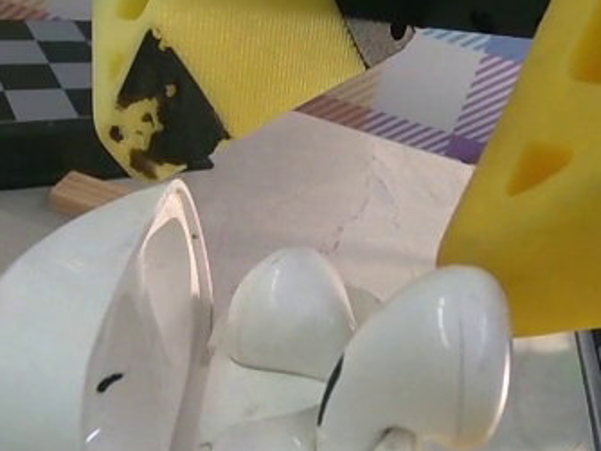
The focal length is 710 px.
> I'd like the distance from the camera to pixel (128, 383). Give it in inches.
2.3 inches
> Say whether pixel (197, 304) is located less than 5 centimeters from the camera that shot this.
No
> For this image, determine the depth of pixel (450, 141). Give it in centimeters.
72.3 centimeters
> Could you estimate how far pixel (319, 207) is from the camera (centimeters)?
53.0 centimeters
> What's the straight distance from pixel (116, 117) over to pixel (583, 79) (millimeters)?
75 millimeters
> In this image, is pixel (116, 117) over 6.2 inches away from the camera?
No
